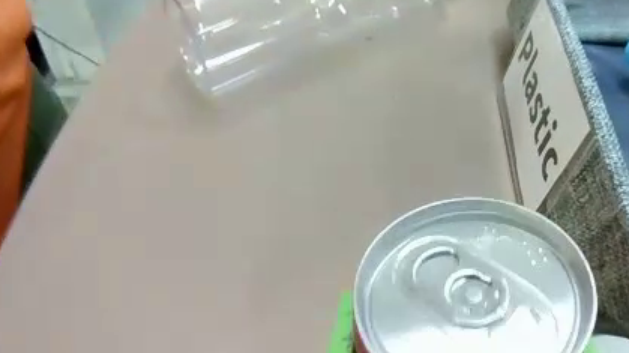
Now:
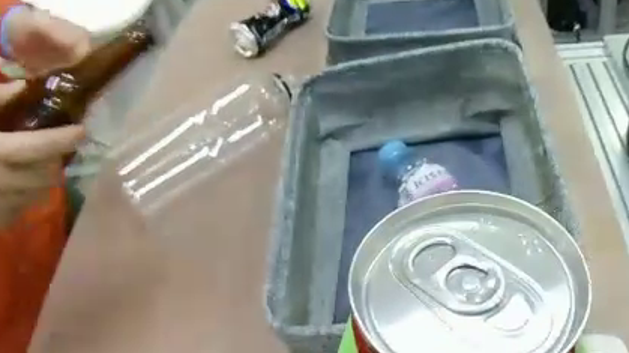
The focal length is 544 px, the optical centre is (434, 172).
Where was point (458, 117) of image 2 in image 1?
out of view
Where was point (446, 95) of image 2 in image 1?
out of view
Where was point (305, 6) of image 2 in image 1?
out of view
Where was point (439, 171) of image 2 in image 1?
out of view
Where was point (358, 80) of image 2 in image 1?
out of view
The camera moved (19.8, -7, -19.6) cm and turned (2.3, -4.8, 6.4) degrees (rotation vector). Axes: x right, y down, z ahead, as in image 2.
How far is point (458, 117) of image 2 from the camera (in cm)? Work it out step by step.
Match in image 1: out of view, so can't triangulate
Depth by eye ≈ 56.5 cm
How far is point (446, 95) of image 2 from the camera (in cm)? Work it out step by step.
Match in image 1: out of view, so can't triangulate
Depth by eye ≈ 55.8 cm
